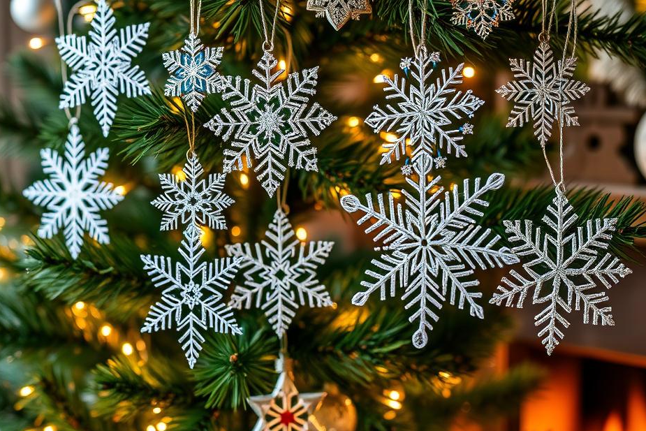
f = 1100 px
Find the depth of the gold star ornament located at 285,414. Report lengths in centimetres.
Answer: Depth: 78.5cm.
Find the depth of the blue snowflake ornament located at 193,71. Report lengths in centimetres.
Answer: Depth: 73.2cm.
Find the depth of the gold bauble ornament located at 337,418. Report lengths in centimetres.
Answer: Depth: 86.5cm.
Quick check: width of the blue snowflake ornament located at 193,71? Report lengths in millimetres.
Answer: Best guess: 44mm.
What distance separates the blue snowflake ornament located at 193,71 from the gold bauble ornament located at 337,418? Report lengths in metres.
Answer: Roughly 0.298m.
